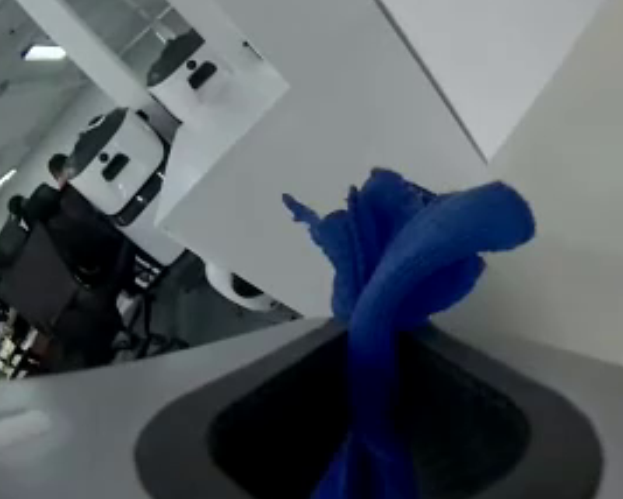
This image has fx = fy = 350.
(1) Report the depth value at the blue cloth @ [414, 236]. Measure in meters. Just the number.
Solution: 0.102
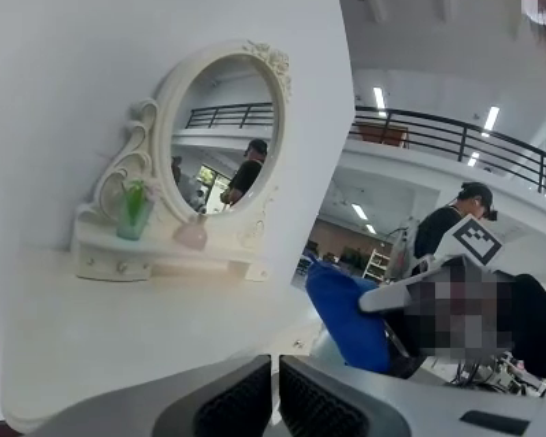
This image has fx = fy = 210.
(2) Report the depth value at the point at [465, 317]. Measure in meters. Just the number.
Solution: 0.149
